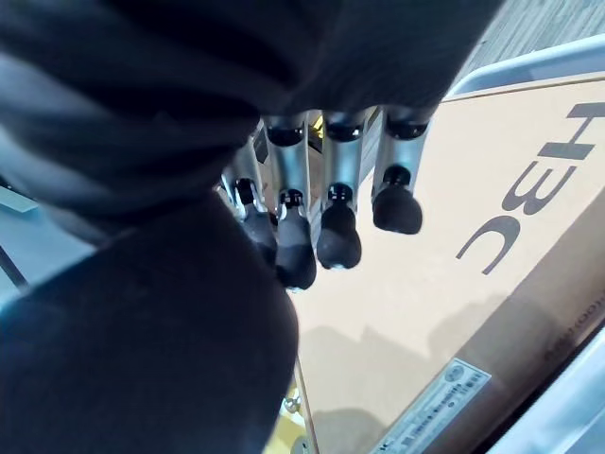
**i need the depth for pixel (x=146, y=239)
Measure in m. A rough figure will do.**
roughly 0.07 m

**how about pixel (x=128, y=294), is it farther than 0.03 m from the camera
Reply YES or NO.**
YES

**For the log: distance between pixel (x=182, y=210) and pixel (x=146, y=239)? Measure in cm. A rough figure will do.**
roughly 1 cm

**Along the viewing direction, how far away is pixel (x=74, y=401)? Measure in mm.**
roughly 54 mm

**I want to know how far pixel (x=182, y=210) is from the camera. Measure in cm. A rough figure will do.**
roughly 7 cm

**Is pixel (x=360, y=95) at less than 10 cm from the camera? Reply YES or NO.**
YES

